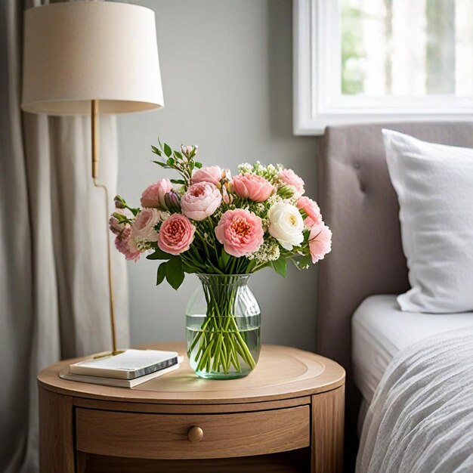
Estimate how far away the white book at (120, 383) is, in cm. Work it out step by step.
Opposite edges: (59, 377), (181, 362)
Actual span ≈ 26.1 cm
Span in the image = √((181 − 59)² + (377 − 362)²) = 123 px
Focal length ≈ 700 px
Depth = focal length × actual span / span in the image = 700 × 26.1 / 123 = 148.5 cm
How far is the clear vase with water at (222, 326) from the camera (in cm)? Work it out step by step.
Opposite edges: (222, 275), (222, 379)
Actual span ≈ 21.8 cm
Span in the image = 379 − 275 = 104 px
Depth = focal length × actual span / span in the image = 700 × 21.8 / 104 = 146.7 cm
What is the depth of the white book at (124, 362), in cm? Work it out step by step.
Opposite edges: (85, 375), (177, 352)
Actual span ≈ 20.7 cm
Span in the image = √((177 − 85)² + (375 − 352)²) = 95 px
Depth = focal length × actual span / span in the image = 700 × 20.7 / 95 = 152.5 cm
